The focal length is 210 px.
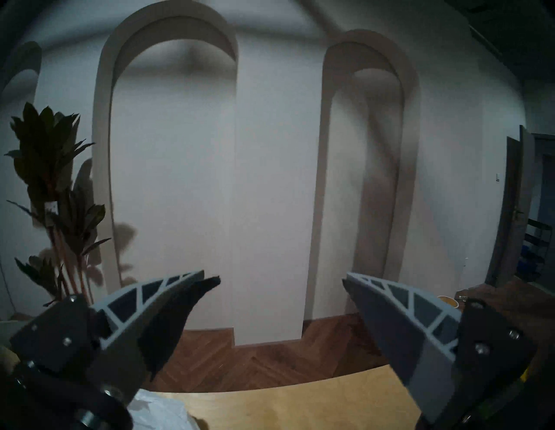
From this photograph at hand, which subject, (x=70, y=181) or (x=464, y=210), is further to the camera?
(x=464, y=210)

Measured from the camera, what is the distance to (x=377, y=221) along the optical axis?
169.1 cm

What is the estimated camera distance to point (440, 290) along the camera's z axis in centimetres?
175.8

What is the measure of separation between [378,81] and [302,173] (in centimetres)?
100.7

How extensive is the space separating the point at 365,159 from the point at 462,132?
36.54 inches

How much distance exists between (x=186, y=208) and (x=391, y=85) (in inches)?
70.51

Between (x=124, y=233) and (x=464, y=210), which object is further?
(x=464, y=210)

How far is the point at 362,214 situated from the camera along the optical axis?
1.649 meters

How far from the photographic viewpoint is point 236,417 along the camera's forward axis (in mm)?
333

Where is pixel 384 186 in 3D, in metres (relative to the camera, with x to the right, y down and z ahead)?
(0.884, -0.226, 1.643)

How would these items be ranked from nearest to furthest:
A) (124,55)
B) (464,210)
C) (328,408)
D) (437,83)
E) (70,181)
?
(328,408), (70,181), (124,55), (437,83), (464,210)

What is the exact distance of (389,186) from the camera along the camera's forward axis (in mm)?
1654

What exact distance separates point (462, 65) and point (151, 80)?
248.1 centimetres

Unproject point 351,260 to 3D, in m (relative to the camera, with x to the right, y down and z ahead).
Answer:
(0.632, 0.381, 1.710)

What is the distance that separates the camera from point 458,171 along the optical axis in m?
1.557

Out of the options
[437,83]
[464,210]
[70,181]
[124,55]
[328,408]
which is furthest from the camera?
[464,210]

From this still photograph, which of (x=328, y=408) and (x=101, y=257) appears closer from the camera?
(x=328, y=408)

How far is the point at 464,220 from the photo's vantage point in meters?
1.669

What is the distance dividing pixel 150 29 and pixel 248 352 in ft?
7.386

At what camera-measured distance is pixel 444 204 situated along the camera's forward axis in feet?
5.176

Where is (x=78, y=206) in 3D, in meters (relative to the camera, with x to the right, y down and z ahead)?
(-1.049, -0.046, 0.973)

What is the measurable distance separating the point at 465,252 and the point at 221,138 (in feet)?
7.759

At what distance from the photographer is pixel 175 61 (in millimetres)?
1167
